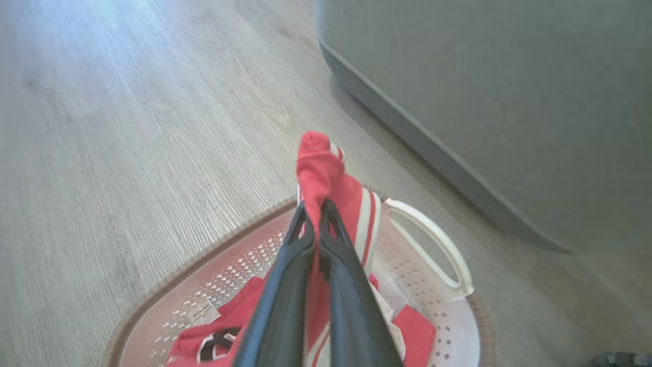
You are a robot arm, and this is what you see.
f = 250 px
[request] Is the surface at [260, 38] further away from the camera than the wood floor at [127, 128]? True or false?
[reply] True
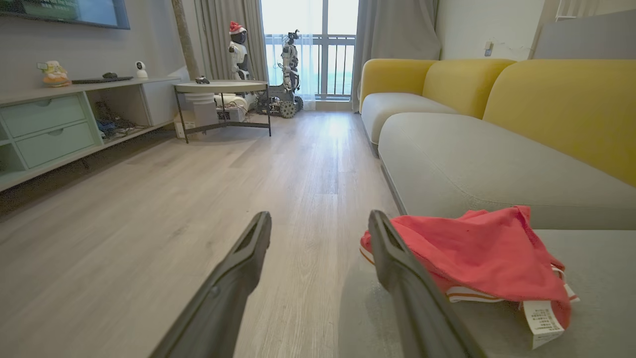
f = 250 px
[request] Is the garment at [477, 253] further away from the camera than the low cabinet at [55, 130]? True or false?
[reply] False
